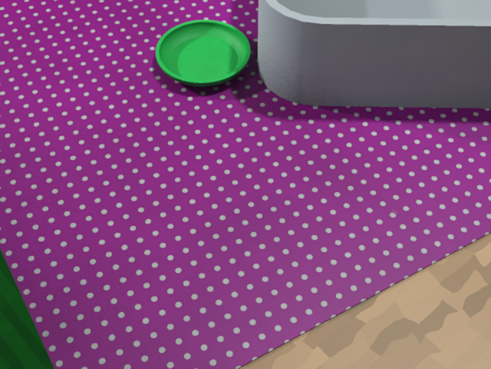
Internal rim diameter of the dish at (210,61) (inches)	2.5
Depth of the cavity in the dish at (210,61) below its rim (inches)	0.3
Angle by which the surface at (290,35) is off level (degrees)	90
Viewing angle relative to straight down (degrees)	39
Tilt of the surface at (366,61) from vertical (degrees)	0
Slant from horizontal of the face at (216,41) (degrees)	1
